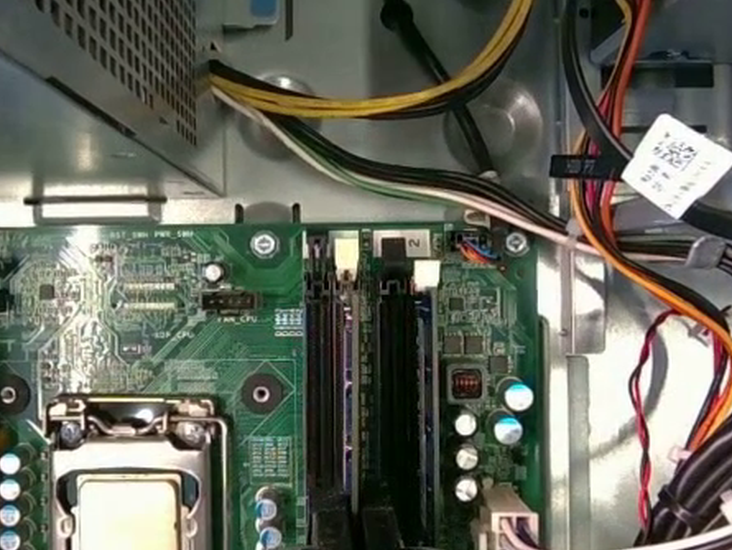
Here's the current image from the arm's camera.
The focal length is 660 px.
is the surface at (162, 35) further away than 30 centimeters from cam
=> no
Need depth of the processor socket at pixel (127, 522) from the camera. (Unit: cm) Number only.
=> 18.1
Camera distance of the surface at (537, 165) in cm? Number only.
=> 20.1
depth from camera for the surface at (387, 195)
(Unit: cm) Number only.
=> 19.0
